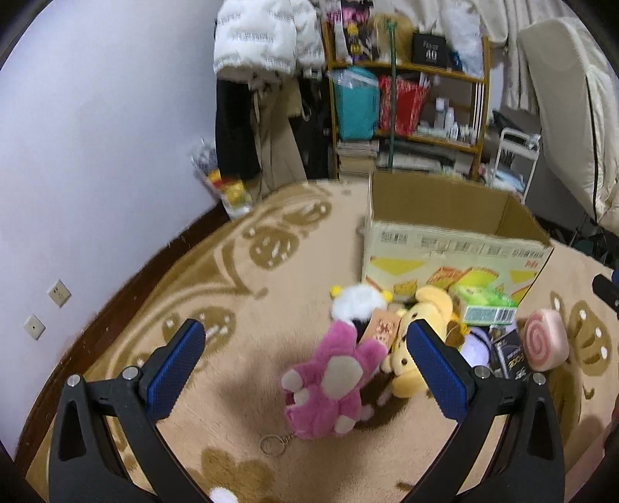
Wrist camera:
Q: Depth comparison between pixel <300, 139> and the cardboard box seen at <457, 248>: which is farther?
A: Pixel <300, 139>.
Q: Has pixel <295, 162> got more than 2.2 m of space between it and the camera?
A: No.
Q: Is pixel <274, 90> at less than 0.6 m from the camera?
A: No.
Q: What's the depth of pixel <480, 221> in this frame?
A: 0.31 m.
Q: pixel <463, 239> further from lens than pixel <383, 159>
A: No.
